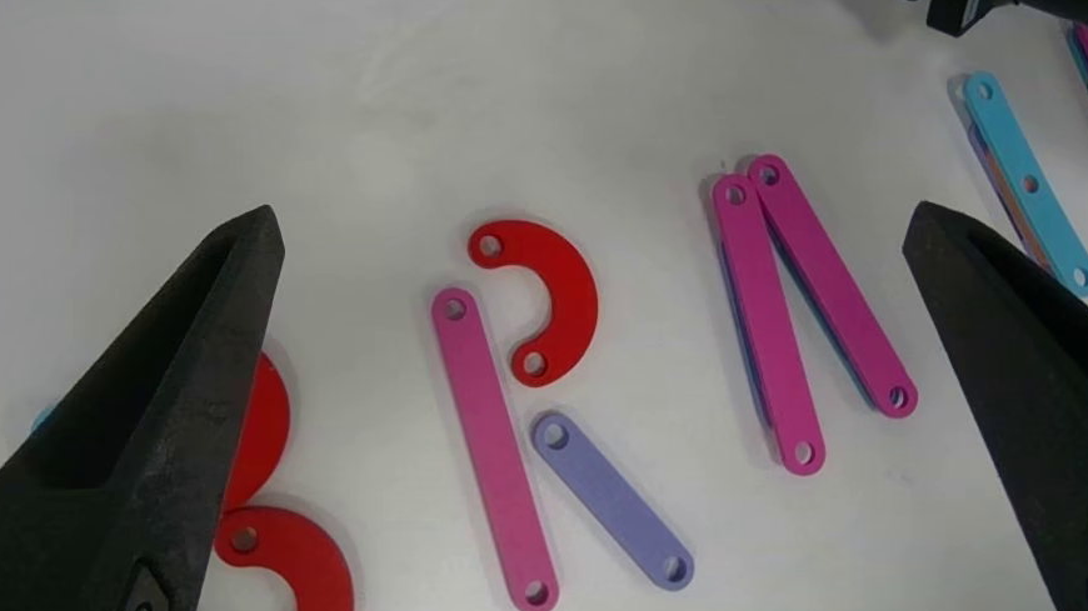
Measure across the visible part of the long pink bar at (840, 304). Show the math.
Actual span ≈ 13.0 cm
Opposite edges: (757, 159), (904, 415)
Span in the image = √((904 - 757)² + (415 - 159)²) = 295 px
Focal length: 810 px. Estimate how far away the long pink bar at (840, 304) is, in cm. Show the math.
Distance from the camera = focal length · actual span / span in the image = 810 · 13.0 / 295 = 35.7 cm
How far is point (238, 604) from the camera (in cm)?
28.6
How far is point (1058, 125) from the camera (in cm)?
41.0
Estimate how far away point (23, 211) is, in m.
0.293
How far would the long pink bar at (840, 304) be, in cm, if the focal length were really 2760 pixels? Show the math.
Distance from the camera = focal length · actual span / span in the image = 2760 · 13.0 / 295 = 121.6 cm
